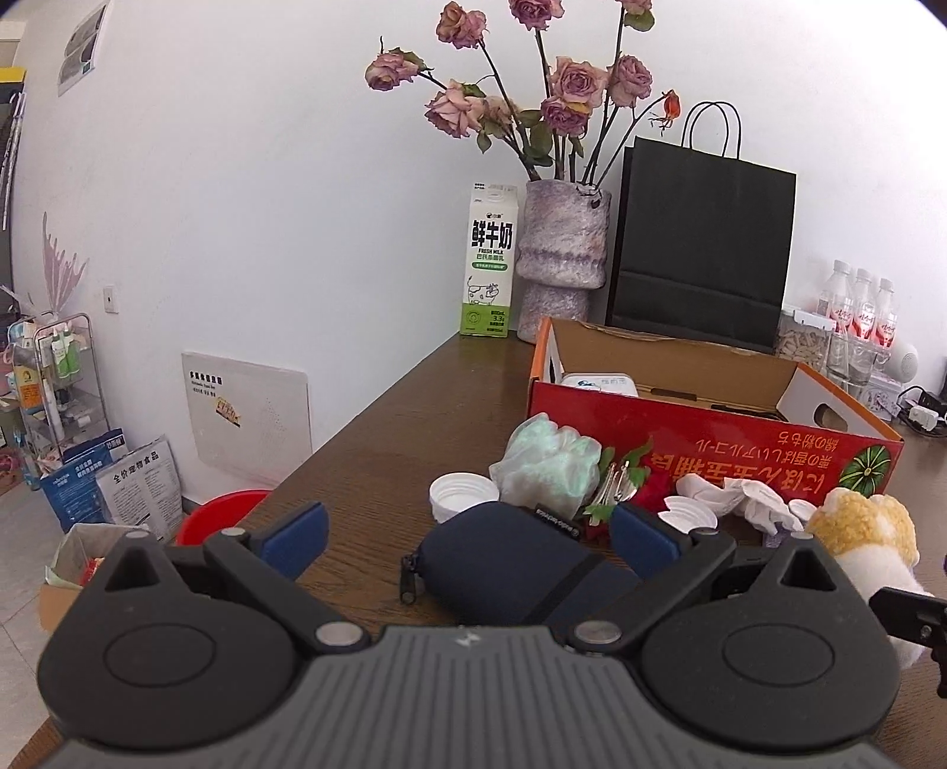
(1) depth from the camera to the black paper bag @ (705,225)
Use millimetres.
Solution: Around 517 mm.
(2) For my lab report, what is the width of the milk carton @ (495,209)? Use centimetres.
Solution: Around 6.9 cm, I'd say.
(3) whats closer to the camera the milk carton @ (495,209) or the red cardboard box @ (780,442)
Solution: The nearer one is the red cardboard box.
